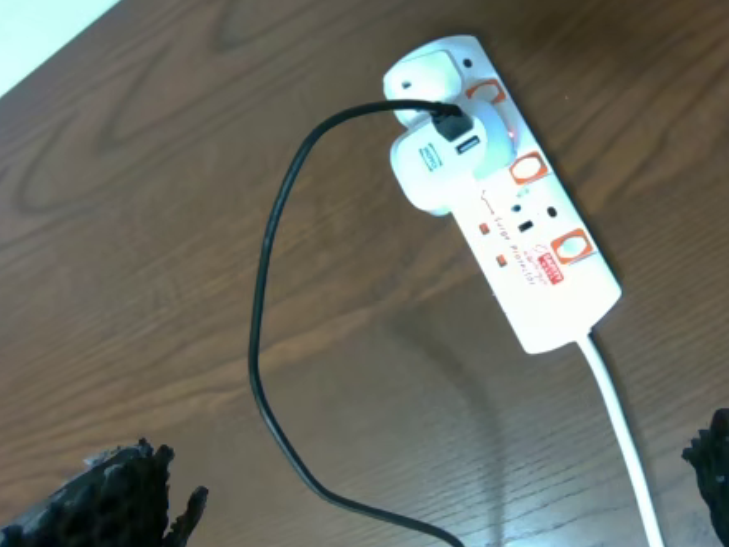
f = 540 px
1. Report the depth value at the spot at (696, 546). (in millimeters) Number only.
285
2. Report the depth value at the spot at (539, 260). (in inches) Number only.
12
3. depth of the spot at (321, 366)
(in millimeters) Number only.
385
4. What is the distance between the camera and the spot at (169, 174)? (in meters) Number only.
0.45
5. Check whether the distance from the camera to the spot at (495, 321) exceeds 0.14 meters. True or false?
true
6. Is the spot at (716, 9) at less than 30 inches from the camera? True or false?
true
